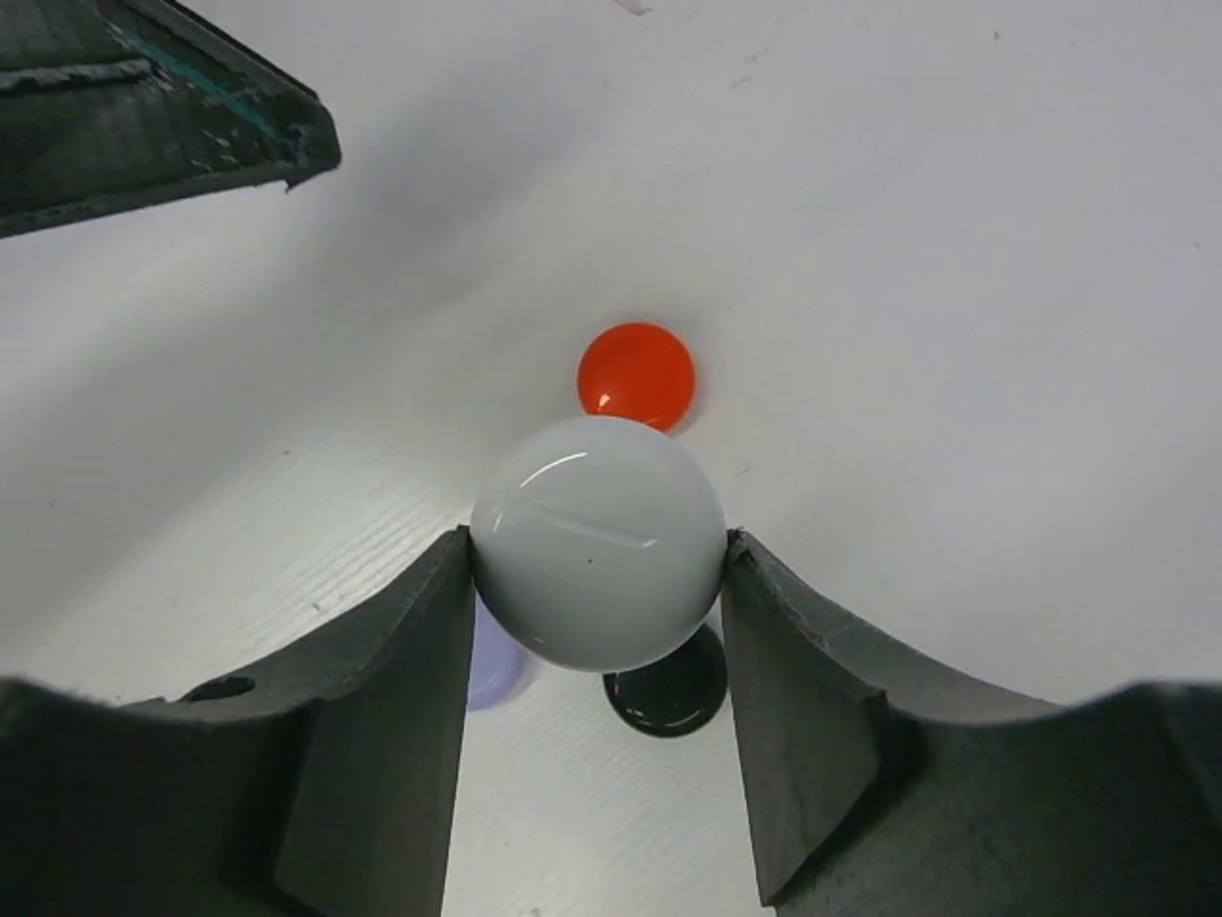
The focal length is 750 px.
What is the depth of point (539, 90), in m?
0.350
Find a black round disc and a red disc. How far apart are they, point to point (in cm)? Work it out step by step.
Black round disc: at (669, 698), depth ≈ 27.9 cm
Red disc: at (638, 371), depth ≈ 30.5 cm
Offset across the image ≈ 12.6 cm
Depth offset = 30.5 − 27.9 = 2.6 cm
Distance = √(offset across the image² + depth offset²) = √(12.6² + 2.6²) = 12.9 cm
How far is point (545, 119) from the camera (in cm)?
34.7
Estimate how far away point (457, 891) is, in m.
0.289
